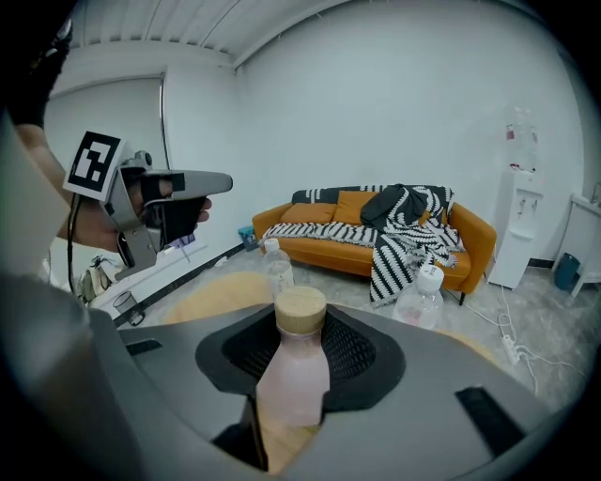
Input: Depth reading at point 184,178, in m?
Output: The depth at point 184,178 is 0.11 metres.
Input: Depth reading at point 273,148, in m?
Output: The depth at point 273,148 is 1.61 metres.
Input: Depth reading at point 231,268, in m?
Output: The depth at point 231,268 is 1.57 metres.
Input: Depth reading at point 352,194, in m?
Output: The depth at point 352,194 is 1.20 metres.
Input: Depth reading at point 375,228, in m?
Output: The depth at point 375,228 is 0.93 metres.
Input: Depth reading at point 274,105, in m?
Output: The depth at point 274,105 is 1.35 metres.
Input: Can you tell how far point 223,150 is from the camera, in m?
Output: Along the camera's viewing axis, point 223,150 is 1.54 metres out.
